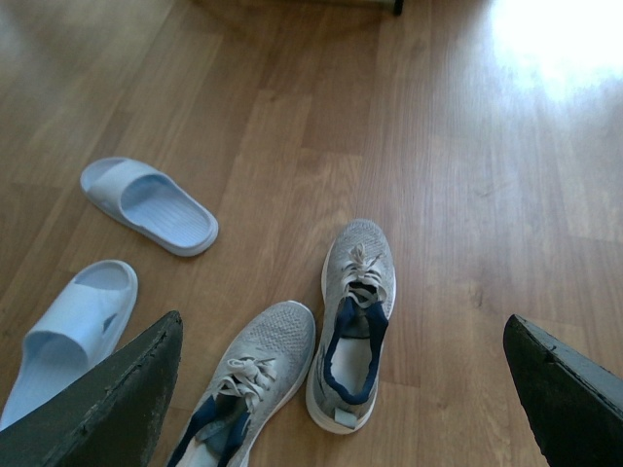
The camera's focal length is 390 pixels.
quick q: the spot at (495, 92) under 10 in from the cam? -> No.
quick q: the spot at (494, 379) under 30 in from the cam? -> Yes.
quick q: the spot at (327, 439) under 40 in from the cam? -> Yes.
